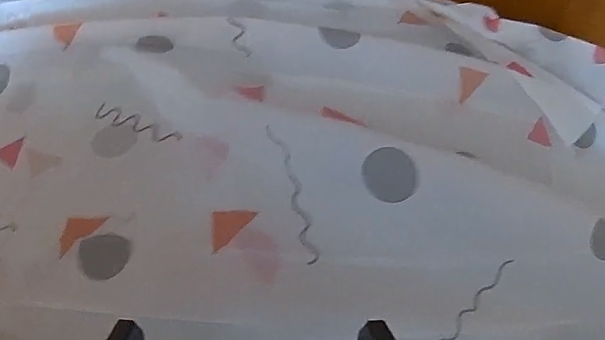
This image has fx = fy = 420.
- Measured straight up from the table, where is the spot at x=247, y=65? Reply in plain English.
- Its height is 0.6 inches.
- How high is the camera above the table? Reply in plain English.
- It's 7.7 inches up.
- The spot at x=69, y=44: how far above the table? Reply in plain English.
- It's 1.0 inches up.
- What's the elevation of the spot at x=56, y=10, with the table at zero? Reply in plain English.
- Its height is 0.8 inches.
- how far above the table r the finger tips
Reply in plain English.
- The tips are 2.7 inches up.
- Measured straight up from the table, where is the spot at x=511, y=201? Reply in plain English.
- It's 1.7 inches up.
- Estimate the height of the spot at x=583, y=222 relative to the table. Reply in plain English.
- It's 2.1 inches up.
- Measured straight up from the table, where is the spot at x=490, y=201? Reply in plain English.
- Its height is 1.5 inches.
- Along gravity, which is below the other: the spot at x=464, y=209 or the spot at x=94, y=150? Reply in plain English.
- The spot at x=94, y=150 is lower.
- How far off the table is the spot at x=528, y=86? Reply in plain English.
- Its height is 1.2 inches.
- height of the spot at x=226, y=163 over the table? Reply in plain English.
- Its height is 0.0 inches.
